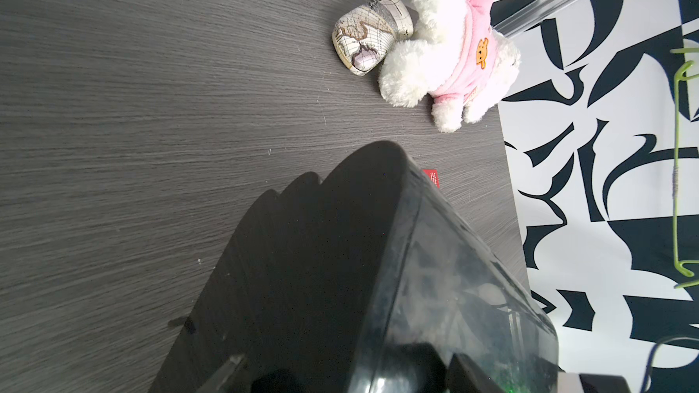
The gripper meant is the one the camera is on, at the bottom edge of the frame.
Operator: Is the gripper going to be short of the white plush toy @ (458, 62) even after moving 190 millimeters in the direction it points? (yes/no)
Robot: yes
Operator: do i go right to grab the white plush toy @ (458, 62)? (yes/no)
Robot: yes
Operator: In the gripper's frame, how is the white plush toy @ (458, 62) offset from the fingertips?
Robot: 167 millimeters right, 110 millimeters up, 377 millimeters forward
